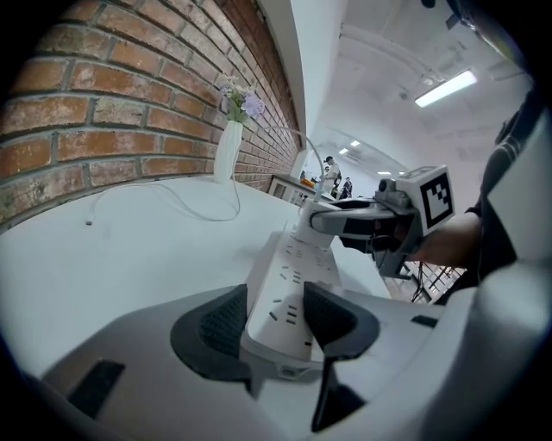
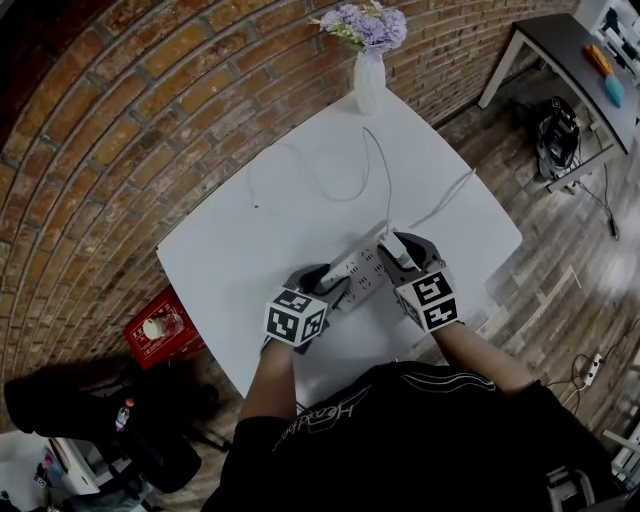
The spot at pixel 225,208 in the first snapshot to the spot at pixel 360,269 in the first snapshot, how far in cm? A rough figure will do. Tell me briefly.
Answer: About 32 centimeters.
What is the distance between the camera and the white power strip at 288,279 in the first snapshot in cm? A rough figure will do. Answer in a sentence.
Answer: It's 11 centimeters away.
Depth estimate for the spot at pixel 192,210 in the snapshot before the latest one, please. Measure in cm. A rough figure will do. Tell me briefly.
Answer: Maybe 22 centimeters.
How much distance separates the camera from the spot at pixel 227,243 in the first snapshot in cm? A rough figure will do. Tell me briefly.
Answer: Somewhere near 18 centimeters.
